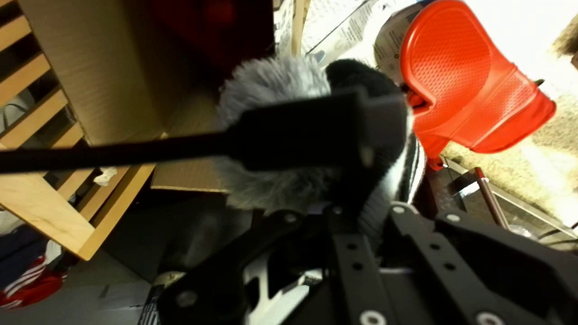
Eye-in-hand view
Relative to the camera, the surface at 5,119 sits at a depth of 58 cm.
Looking through the camera, the surface at 126,288 is about 122 cm away.
The depth of the surface at 51,247 is 110 cm.
The surface at 535,216 and the surface at 5,119 are 105 cm apart.
Between the surface at 34,275 and the surface at 114,206, the lens is nearest to the surface at 114,206.
Judging by eye, the surface at 495,169 is 66 cm from the camera.
